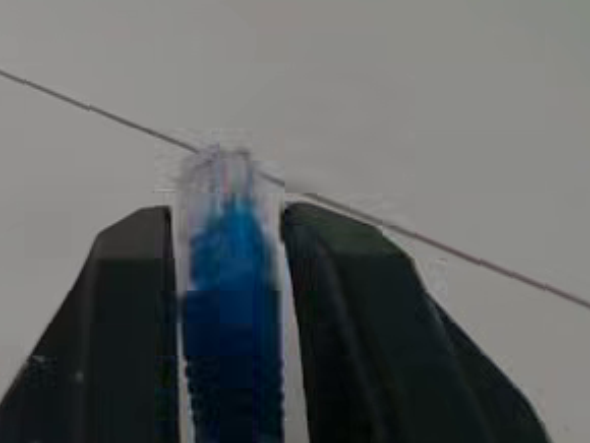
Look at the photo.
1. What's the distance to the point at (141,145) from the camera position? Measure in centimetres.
17 centimetres from the camera.
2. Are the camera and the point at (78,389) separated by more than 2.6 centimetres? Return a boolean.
True
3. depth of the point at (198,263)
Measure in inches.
Roughly 4 inches from the viewpoint.
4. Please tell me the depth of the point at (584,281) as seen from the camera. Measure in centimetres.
The point at (584,281) sits about 20 centimetres away.
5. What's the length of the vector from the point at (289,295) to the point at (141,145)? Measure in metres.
It comes to 0.08 metres.
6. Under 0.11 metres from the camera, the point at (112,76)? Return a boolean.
False
